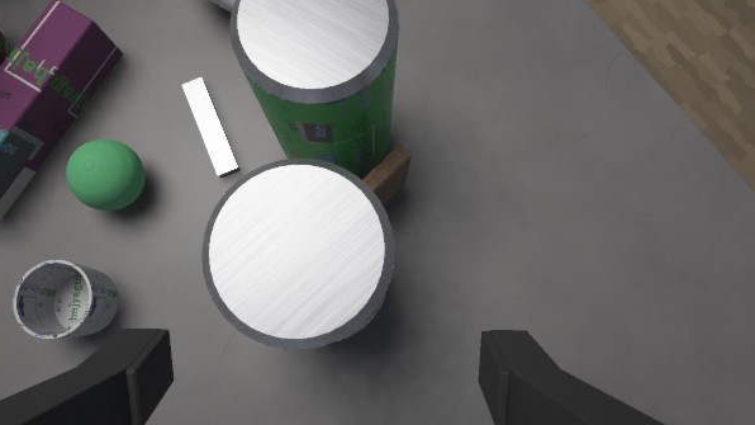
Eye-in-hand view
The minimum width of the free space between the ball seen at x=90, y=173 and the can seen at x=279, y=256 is 3.0 inches.
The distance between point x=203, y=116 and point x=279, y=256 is 6.2 inches.
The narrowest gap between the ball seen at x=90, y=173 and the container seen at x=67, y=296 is 1.2 inches.
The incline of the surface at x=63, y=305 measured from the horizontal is 0°.
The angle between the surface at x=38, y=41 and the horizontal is 0°.
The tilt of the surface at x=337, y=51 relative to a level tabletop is 0°.
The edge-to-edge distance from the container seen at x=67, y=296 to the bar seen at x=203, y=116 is 3.3 inches.
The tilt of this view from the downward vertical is 12°.
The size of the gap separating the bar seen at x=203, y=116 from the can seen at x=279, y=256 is 1.8 inches.
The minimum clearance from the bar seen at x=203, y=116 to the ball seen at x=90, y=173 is 1.4 inches.
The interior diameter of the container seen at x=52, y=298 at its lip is 1.5 inches.
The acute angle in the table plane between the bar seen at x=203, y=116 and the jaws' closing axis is 66°.
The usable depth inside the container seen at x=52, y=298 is 1.2 inches.
